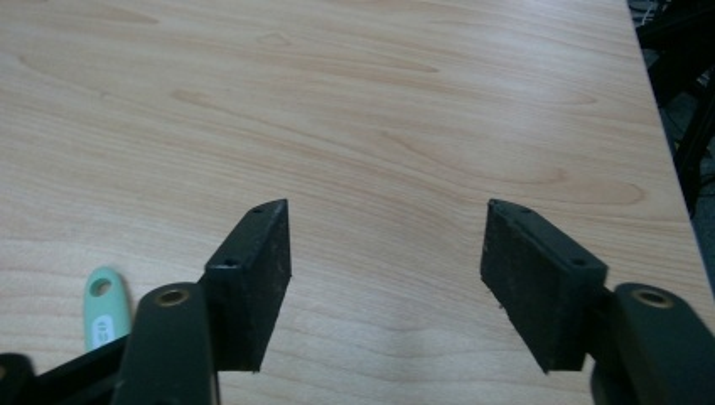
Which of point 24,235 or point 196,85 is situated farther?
point 196,85

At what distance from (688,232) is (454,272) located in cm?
12.4

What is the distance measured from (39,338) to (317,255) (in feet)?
0.355

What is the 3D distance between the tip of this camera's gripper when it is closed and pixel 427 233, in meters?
0.062

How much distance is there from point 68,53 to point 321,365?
0.734 ft

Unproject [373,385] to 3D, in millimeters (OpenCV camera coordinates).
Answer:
(6, 69, 137)

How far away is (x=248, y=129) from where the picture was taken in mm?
191

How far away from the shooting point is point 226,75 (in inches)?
8.23

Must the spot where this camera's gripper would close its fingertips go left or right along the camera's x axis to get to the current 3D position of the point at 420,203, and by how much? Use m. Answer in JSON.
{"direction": "right", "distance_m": 0.022}

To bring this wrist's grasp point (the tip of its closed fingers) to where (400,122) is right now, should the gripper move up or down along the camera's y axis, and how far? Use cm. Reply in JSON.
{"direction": "up", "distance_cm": 5.0}

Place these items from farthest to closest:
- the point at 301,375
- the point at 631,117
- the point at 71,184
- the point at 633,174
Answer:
the point at 631,117, the point at 633,174, the point at 71,184, the point at 301,375

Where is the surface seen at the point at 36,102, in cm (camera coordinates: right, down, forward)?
(-16.8, -5.2, 19.1)

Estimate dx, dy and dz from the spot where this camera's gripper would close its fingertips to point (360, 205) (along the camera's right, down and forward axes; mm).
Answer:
(-7, -5, 61)

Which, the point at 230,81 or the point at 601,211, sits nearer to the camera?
the point at 601,211

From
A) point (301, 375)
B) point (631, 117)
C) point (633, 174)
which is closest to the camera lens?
point (301, 375)

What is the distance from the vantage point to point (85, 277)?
14.9 centimetres

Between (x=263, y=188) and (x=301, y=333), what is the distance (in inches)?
2.74

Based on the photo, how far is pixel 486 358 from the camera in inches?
5.66

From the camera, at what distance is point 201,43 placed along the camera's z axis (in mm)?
220

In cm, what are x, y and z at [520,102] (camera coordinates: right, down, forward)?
(9.6, -5.9, 21.5)

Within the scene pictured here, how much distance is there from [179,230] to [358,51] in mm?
147

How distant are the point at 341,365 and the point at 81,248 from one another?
0.120 m

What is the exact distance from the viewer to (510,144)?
19.9cm

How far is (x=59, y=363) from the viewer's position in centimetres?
13.3

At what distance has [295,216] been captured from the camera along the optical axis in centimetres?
16.8

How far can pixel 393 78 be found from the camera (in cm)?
21.7
